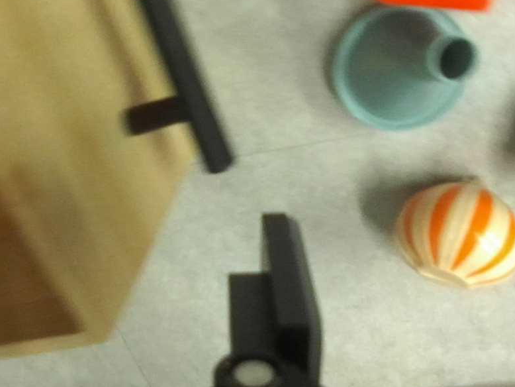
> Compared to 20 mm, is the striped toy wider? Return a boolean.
true
